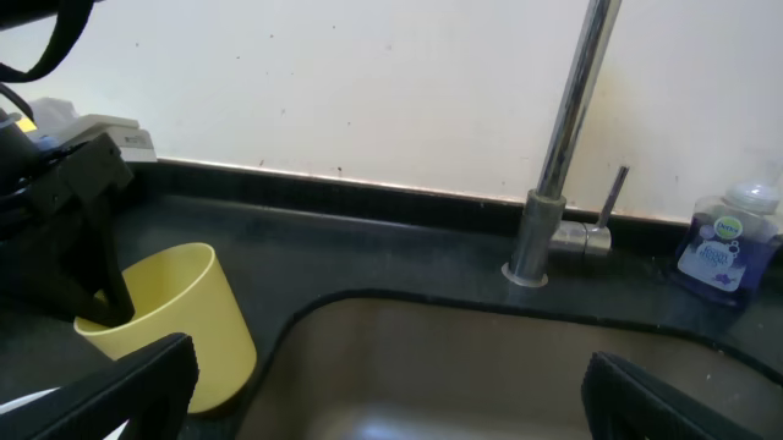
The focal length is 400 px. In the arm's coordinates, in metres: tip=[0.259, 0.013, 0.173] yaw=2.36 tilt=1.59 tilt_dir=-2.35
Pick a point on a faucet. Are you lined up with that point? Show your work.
Faucet: at (547, 234)
Where the gripper would land if lowered straight down: below the picture
Gap right in the picture: about 0.164 m
Gap up in the picture: about 0.297 m
Picture right, in the arm's axes = (cos(yaw), sin(yaw)) = (cos(2.36), sin(2.36)) = (-0.710, 0.704)
Picture up, in the arm's axes = (-sin(yaw), cos(yaw)) = (-0.704, -0.710)
Move = gap right * picture right + gap up * picture up = 0.164 * (-0.710, 0.704) + 0.297 * (-0.704, -0.710) = (-0.326, -0.095) m
Goal = tip + move = (0.259, 0.013) + (-0.326, -0.095) = (-0.067, -0.082) m
Length of the move = sqrt((-0.326)^2 + (-0.095)^2) = 0.340 m
Lined up (within 0.02 m)? 0.340 >= 0.02, so no
